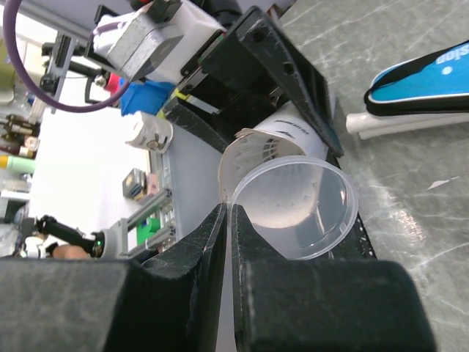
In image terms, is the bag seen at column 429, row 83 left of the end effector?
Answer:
no
